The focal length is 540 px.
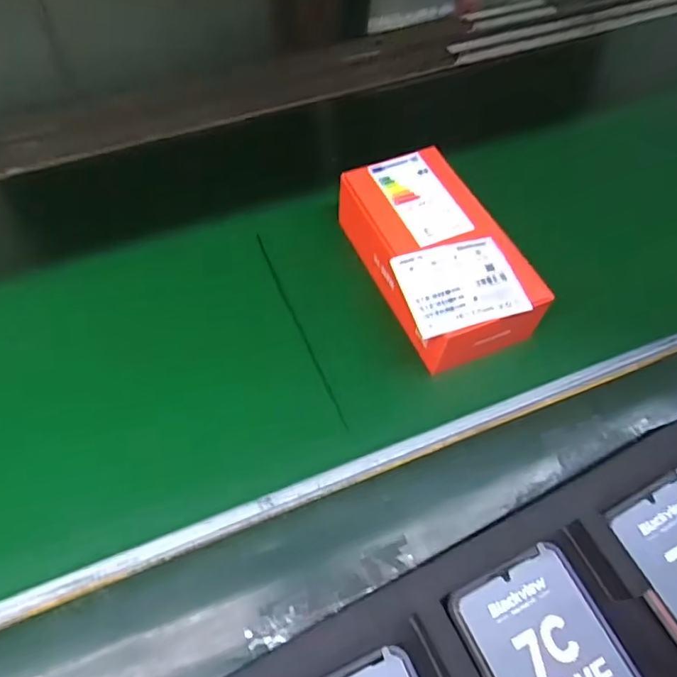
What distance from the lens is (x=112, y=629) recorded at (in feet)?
1.05

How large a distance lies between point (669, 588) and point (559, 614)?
0.07 m

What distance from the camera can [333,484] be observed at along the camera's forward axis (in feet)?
1.23

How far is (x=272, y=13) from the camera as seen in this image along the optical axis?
1228 millimetres

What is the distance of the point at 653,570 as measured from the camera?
33.0 cm

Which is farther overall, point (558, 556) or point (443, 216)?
point (443, 216)

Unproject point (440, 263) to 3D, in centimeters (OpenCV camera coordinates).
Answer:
(7.8, -5.7, 41.6)

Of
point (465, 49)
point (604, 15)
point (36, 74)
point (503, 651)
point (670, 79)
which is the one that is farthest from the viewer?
point (36, 74)

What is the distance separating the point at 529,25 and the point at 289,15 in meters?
0.69

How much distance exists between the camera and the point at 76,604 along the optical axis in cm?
32.4

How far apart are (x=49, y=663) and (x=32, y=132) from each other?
0.51 m

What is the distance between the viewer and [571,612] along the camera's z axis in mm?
316

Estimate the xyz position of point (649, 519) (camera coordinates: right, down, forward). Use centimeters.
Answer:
(19.5, 11.3, 34.4)

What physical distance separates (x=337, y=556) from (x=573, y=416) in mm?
209

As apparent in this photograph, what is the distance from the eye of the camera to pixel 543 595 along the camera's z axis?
0.32 meters

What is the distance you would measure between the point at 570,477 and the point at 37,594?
1.186 feet

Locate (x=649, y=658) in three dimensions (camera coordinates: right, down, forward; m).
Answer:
(0.176, 0.182, 0.310)

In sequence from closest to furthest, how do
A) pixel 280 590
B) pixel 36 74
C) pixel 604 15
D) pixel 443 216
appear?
1. pixel 280 590
2. pixel 443 216
3. pixel 604 15
4. pixel 36 74

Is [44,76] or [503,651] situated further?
[44,76]

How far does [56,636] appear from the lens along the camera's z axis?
1.037 ft

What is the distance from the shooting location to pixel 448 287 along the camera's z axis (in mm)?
403

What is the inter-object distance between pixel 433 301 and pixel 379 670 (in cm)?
23.9

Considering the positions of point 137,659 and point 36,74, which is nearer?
point 137,659
